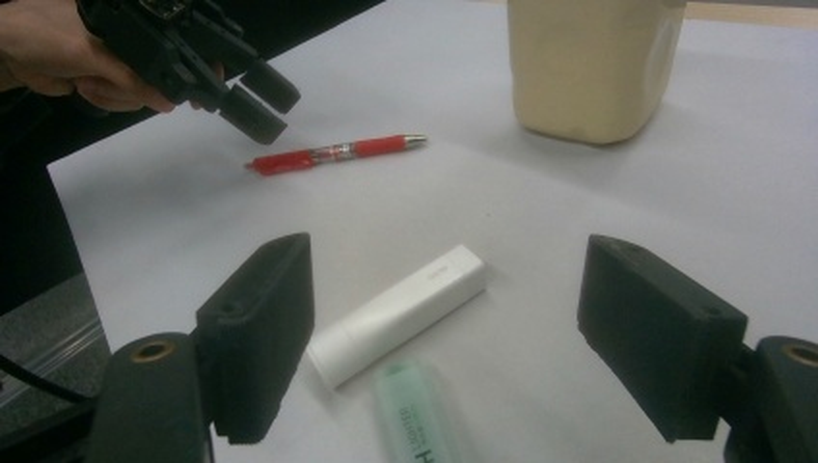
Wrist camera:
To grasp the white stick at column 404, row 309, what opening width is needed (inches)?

1.0 inches

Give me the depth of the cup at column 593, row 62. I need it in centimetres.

Its depth is about 23.0 centimetres.

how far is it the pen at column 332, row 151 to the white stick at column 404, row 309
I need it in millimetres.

Roughly 178 millimetres.

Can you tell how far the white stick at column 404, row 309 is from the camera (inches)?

Around 7.3 inches.

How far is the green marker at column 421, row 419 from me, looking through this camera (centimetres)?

I'd estimate 15.5 centimetres.

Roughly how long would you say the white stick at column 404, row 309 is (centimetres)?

It measures roughly 8.9 centimetres.

